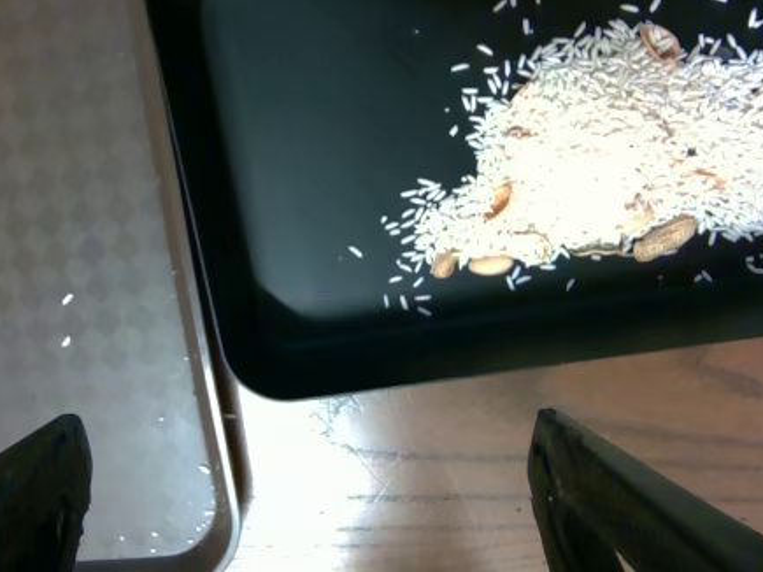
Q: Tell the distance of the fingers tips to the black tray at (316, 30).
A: Close to 19.4 centimeters.
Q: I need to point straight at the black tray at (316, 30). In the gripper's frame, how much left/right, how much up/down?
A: You'd move 0.7 centimeters to the right and 5.7 centimeters up.
